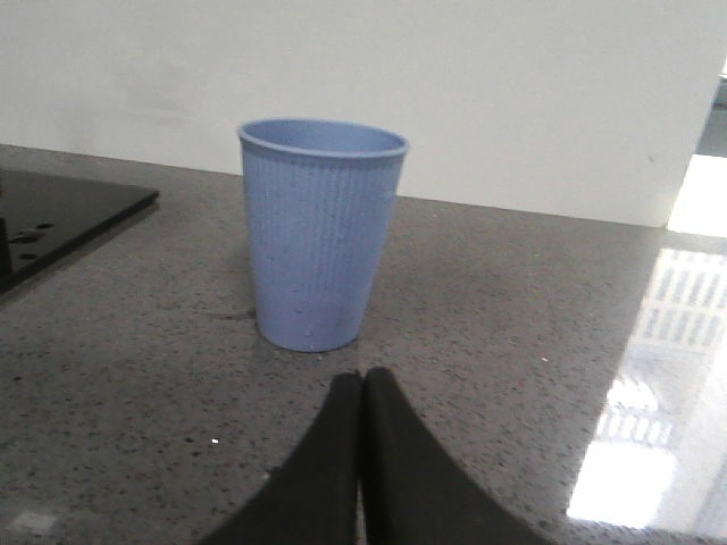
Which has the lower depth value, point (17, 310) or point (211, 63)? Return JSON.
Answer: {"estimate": "point (17, 310)"}
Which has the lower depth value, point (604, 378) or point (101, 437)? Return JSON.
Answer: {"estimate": "point (101, 437)"}
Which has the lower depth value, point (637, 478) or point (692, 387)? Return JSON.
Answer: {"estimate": "point (637, 478)"}
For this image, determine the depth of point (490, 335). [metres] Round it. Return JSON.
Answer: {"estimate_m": 0.32}
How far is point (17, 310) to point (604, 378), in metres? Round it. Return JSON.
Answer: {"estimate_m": 0.31}
